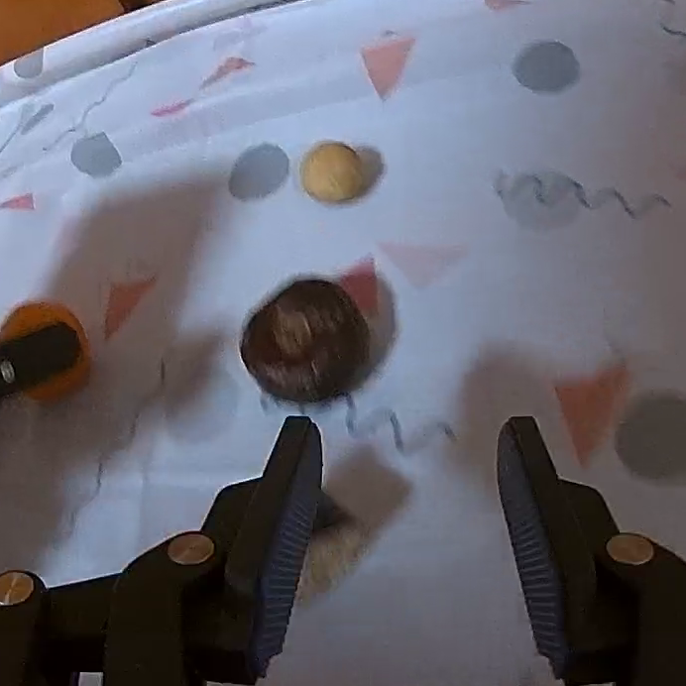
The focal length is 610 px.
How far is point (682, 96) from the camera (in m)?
0.245
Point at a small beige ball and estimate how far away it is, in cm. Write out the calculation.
Location: (330, 171)
Edge pixels: (300, 175), (364, 169)
Apparent span = sqrt((364 - 300)^2 + (175 - 169)^2) = 64 px
Actual span: about 2.7 cm
Distance from the camera = focal length * actual span / apparent span = 610 * 2.7 / 64 = 25.7 cm
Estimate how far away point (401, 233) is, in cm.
23.6
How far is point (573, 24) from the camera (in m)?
0.258
